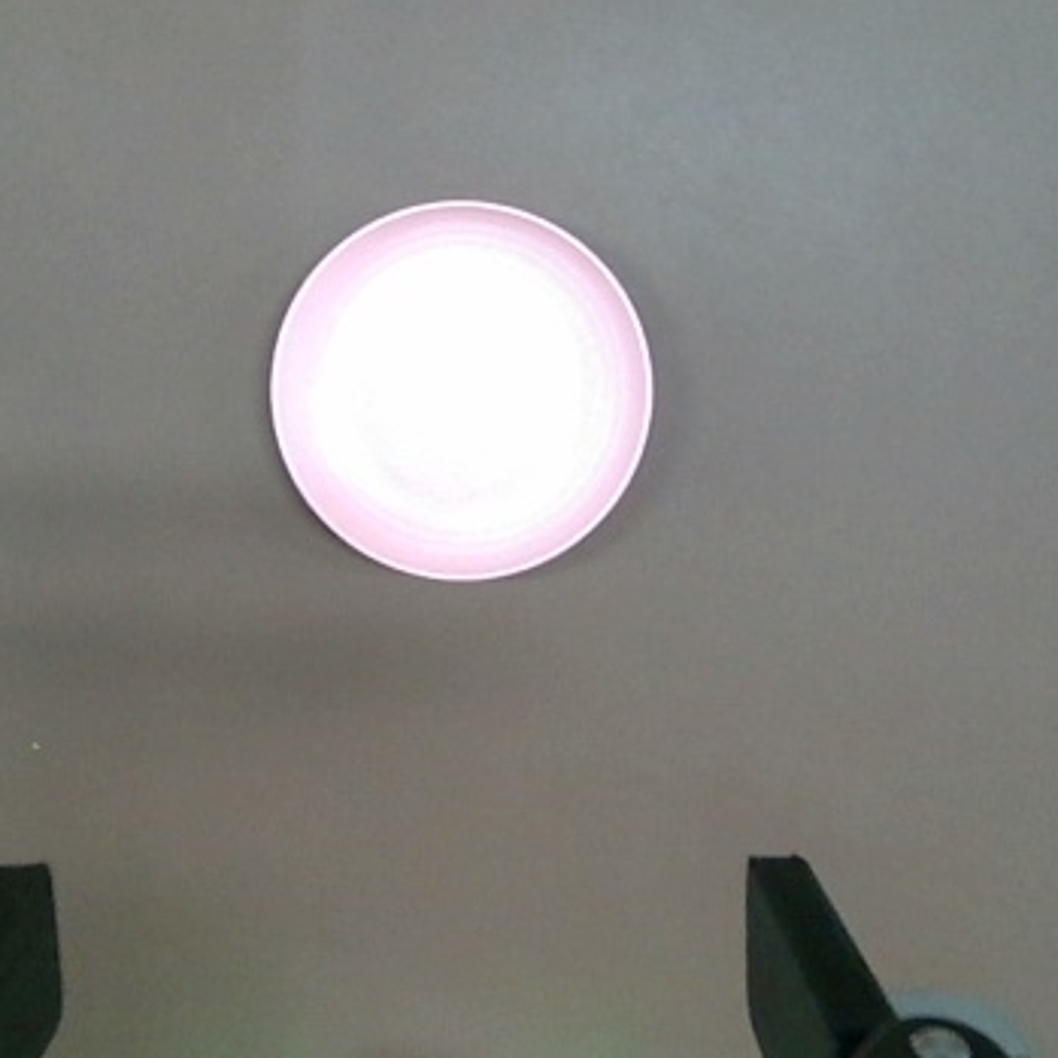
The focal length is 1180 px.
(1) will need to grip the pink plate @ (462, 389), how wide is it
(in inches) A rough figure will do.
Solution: roughly 8 inches
